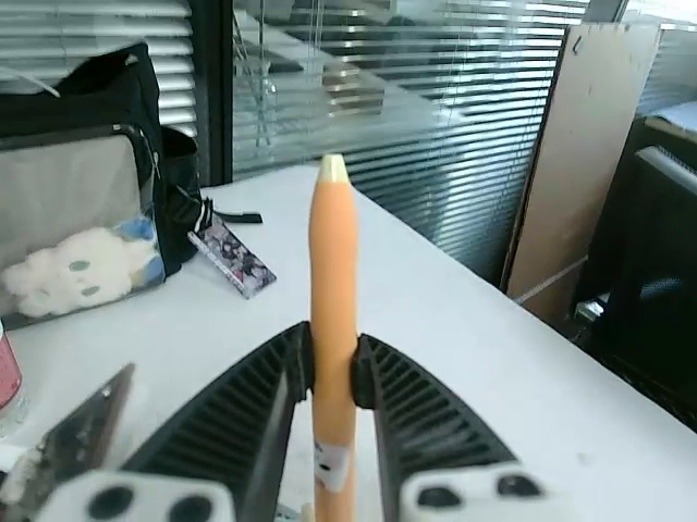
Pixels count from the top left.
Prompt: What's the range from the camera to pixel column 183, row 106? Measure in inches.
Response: ~26.2 in

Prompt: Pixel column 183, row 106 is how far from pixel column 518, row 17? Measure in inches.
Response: ~27.5 in

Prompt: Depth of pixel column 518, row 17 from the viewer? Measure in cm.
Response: ~98.6 cm

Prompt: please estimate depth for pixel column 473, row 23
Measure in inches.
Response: ~36.5 in

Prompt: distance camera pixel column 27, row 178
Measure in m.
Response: ~0.401 m

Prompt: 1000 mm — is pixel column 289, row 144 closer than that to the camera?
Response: yep

